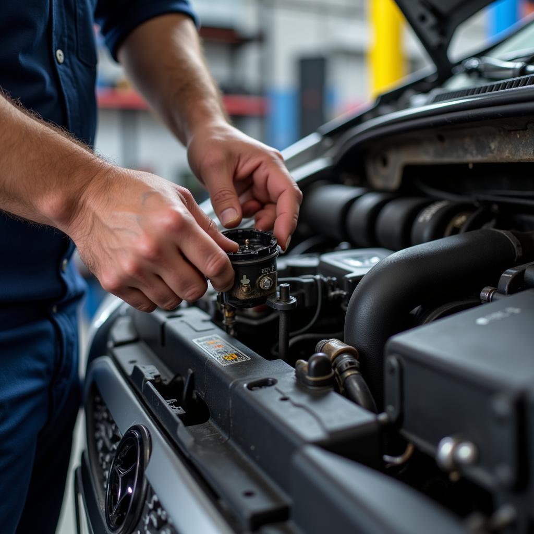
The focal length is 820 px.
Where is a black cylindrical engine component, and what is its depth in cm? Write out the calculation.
Position in the image: (252, 267)
Edge pixels: (248, 307), (256, 229)
Size in pixels = √((256 - 248)² + (307 - 229)²) = 78 px
Physical size ≈ 7.7 cm
Depth = focal length · physical size / size in pixels = 820 · 7.7 / 78 = 80.9 cm
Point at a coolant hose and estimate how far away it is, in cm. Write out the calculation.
Position in the image: (359, 392)
Edge pixels: (348, 376), (375, 413)
Size in pixels = √((375 - 348)² + (413 - 376)²) = 46 px
Physical size ≈ 4.1 cm
Depth = focal length · physical size / size in pixels = 820 · 4.1 / 46 = 73.1 cm
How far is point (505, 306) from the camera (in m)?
0.69
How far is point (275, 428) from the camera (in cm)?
67.8
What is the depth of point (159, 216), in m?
0.74
